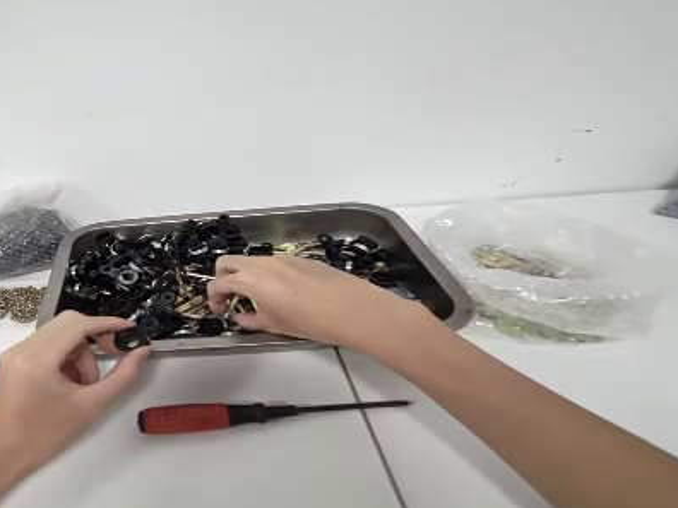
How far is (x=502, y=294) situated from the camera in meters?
0.433

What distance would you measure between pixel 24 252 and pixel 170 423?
9.88 inches

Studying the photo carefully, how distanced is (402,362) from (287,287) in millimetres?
85

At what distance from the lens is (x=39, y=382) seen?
0.251 m

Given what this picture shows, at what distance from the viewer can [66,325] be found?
280 mm

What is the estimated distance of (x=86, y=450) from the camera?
0.301m

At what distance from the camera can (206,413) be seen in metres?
0.332

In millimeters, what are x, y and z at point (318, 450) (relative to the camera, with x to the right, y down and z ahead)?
(-15, 159, 346)

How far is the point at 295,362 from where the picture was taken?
0.409 metres

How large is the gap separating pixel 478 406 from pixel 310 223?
1.018 ft

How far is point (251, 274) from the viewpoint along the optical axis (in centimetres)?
35.3

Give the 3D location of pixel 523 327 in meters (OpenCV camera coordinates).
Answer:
(0.125, 0.072, 0.471)

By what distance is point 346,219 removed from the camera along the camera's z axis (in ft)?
1.774

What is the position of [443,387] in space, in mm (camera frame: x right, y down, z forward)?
(50, 94, 325)

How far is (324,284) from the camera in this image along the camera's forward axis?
353 millimetres
